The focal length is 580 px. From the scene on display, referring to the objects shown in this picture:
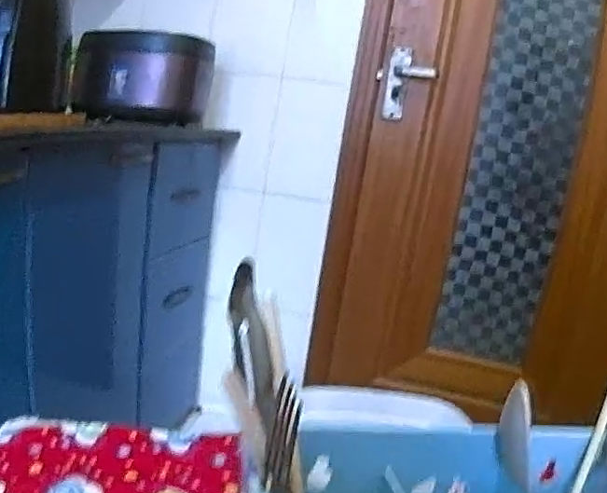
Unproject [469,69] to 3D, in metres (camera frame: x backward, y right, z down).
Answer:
(-1.298, 0.379, -0.441)

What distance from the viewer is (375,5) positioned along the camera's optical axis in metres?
1.309

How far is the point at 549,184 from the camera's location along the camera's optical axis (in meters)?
1.319

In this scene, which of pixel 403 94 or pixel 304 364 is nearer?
pixel 403 94

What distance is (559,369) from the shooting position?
4.504 feet

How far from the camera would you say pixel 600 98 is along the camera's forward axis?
125.4 cm

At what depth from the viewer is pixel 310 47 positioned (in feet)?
4.526

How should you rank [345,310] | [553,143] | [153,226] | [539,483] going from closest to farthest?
[539,483], [153,226], [553,143], [345,310]

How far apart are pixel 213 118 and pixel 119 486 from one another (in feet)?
3.943

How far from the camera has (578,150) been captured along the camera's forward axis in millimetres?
1291

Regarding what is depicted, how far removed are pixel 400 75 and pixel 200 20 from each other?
1.720ft

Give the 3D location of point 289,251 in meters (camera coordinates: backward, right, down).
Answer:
(-1.475, -0.035, 0.012)

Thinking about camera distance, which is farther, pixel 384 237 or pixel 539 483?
pixel 384 237

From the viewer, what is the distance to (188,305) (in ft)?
4.636

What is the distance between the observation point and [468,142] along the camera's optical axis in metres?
1.326

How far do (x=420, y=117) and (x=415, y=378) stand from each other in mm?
661

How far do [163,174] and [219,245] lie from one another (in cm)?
41.4
